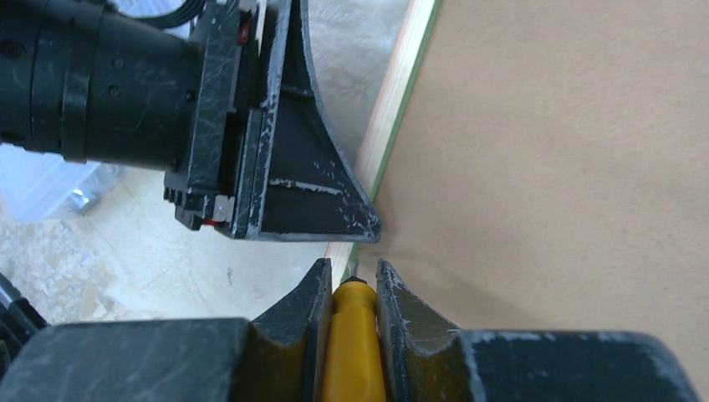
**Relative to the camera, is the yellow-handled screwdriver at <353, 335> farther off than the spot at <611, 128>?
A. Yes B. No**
B

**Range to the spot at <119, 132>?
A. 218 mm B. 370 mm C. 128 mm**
C

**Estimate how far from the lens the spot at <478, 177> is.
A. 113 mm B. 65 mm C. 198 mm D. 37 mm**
C

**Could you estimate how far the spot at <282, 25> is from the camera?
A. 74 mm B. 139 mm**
B

